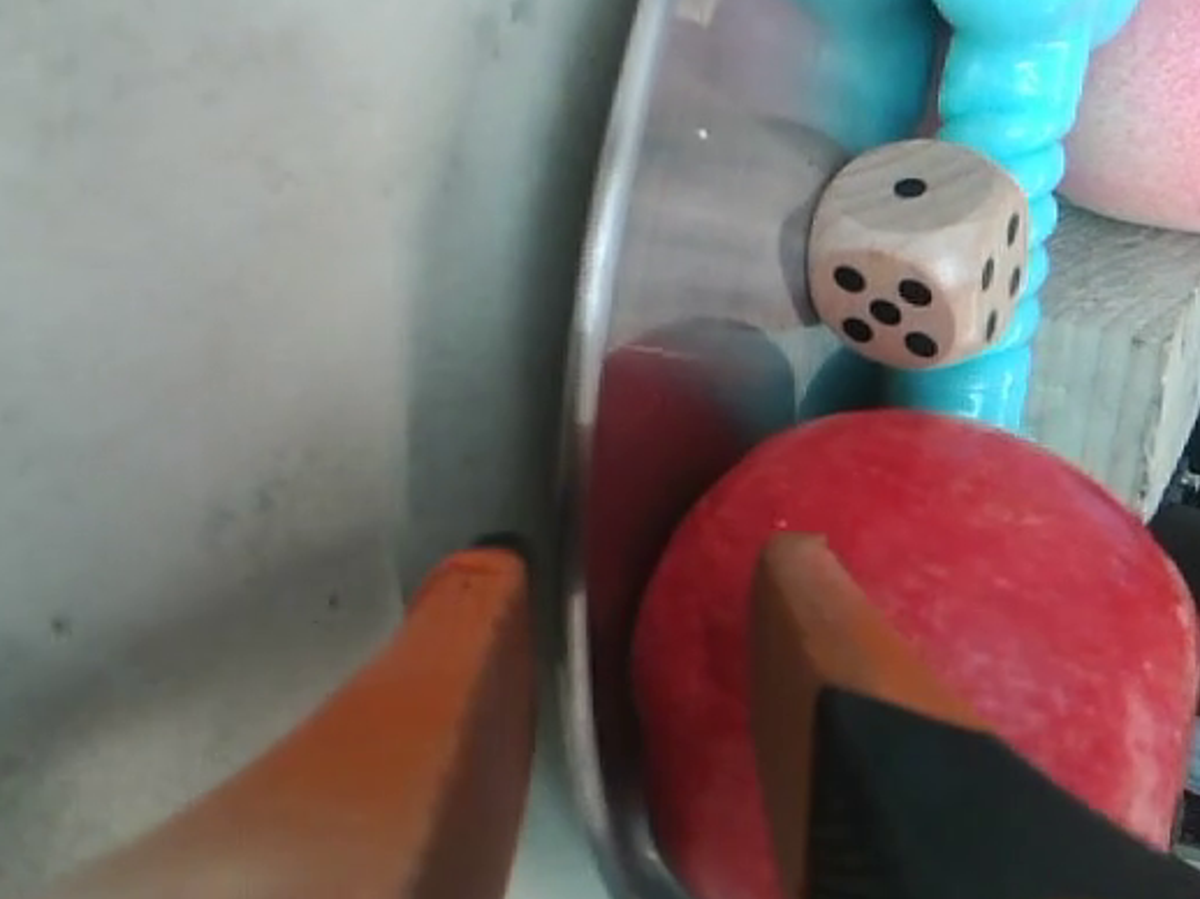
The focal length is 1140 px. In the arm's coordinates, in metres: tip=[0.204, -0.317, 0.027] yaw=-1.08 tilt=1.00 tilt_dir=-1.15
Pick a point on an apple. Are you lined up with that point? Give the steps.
Apple: pixel (990, 573)
Going straight down, the gripper lands at: (563, 578)
Gap right in the image: about 0.038 m
Gap up in the image: about -0.008 m
Image right, in the arm's axes = (cos(yaw), sin(yaw)) = (cos(-1.08), sin(-1.08)) = (0.471, -0.882)
Image up, in the arm's axes = (-sin(yaw), cos(yaw)) = (0.882, 0.471)
Move = gap right * image right + gap up * image up = 0.038 * (0.471, -0.882) + (-0.008) * (0.882, 0.471) = (0.011, -0.037) m
Goal = tip + move = (0.204, -0.317) + (0.011, -0.037) = (0.215, -0.354) m
Distance to move = sqrt(0.011^2 + (-0.037)^2) = 0.039 m
Lined up (within 0.02 m)? 0.039 >= 0.02, so no
